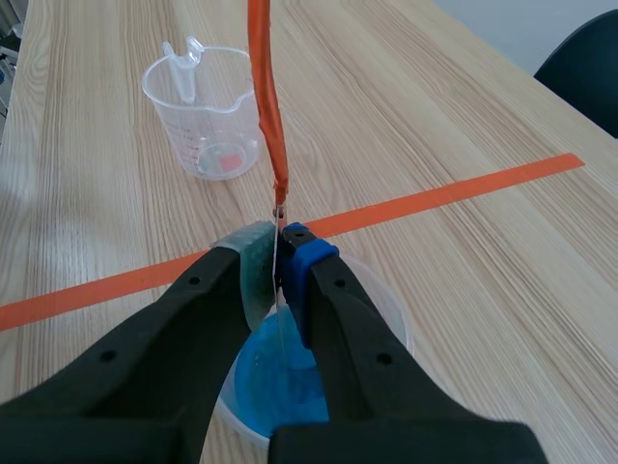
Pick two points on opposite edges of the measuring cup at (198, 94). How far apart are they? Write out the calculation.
Real size: about 12.8 cm
Edges: (190, 36), (211, 179)
Size in pixels = sqrt((211 - 190)^2 + (179 - 36)^2) = 145 px
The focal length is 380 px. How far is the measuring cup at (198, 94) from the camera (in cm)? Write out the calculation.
Distance from the camera = focal length * real size / size in pixels = 380 * 12.8 / 145 = 33.5 cm
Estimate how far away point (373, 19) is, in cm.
55.4
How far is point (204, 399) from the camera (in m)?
0.088
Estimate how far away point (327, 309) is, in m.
0.083
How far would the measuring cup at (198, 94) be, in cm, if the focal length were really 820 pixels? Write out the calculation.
Distance from the camera = focal length * real size / size in pixels = 820 * 12.8 / 145 = 72.4 cm
